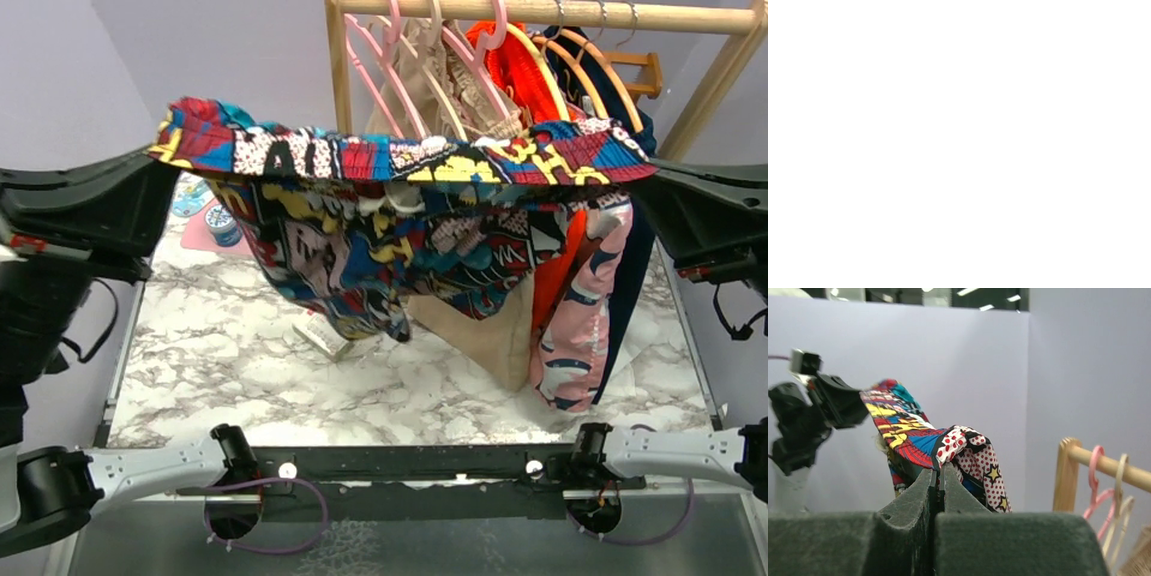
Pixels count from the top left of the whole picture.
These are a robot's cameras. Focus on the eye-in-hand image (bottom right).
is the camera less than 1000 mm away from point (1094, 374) yep
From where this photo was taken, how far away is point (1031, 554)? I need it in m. 0.031 m
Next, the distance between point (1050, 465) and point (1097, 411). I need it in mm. 299 mm
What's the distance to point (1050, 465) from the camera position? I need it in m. 1.027 m
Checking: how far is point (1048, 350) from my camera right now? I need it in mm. 955 mm
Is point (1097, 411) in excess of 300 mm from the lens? yep
